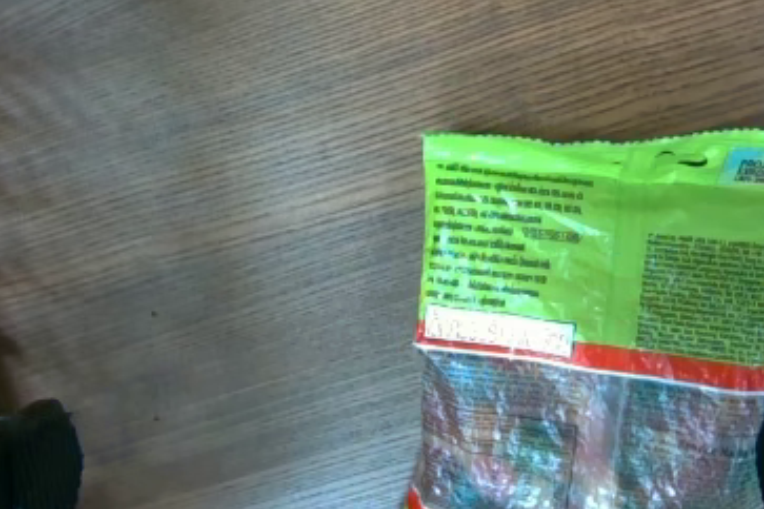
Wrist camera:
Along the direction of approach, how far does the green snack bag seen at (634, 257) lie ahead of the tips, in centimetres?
11.8

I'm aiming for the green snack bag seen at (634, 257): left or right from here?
right

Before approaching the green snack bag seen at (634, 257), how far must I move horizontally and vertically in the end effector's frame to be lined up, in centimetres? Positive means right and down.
(6.8, 4.3)

